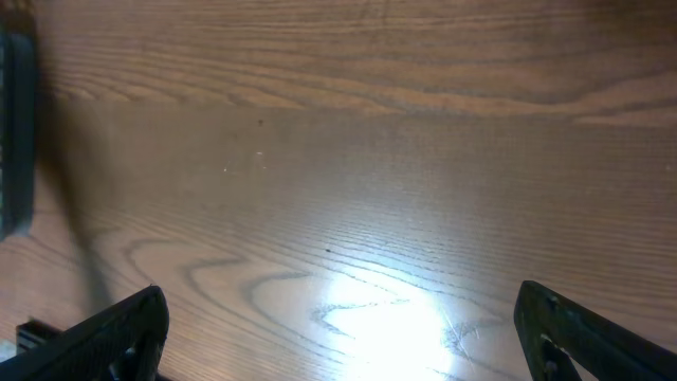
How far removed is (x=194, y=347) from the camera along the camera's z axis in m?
0.453

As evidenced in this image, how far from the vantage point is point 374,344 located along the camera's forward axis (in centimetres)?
35.6

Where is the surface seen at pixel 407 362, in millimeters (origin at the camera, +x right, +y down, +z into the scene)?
(73, 175, 344)

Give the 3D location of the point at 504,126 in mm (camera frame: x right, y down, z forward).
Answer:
(147, -54, 298)

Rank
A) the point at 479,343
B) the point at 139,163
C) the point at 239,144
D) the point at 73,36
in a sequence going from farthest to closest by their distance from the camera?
the point at 73,36
the point at 139,163
the point at 239,144
the point at 479,343

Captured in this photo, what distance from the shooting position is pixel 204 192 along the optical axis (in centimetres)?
42.7

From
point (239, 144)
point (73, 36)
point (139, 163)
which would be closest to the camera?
point (239, 144)

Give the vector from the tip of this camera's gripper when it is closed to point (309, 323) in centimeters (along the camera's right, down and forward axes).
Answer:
(-2.9, 11.6, 29.0)

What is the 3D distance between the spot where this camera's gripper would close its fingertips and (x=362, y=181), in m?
0.260

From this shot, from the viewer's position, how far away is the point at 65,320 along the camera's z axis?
1.829 feet

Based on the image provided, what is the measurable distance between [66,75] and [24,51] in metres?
0.079

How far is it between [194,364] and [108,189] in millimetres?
275

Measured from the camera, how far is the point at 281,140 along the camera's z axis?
38.1 centimetres

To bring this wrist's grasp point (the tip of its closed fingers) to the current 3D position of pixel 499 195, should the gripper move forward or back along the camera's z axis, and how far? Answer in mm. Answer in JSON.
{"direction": "forward", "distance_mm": 208}

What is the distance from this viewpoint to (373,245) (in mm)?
349

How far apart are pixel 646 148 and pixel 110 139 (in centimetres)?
60.3

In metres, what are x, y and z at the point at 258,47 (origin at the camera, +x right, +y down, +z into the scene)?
(-0.086, -0.159, 0.383)

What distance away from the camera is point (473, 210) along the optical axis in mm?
312

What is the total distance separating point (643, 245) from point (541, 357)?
10.40 inches

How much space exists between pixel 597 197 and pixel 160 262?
0.498 m

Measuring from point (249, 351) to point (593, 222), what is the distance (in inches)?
15.25

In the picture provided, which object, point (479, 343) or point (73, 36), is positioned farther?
point (73, 36)

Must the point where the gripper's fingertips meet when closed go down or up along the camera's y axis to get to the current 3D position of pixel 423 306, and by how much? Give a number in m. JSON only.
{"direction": "down", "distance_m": 0.080}

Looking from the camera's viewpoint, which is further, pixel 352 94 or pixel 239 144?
pixel 239 144

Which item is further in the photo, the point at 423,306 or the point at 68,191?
the point at 68,191

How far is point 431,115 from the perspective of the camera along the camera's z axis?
0.320 meters

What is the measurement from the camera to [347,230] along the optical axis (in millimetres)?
359
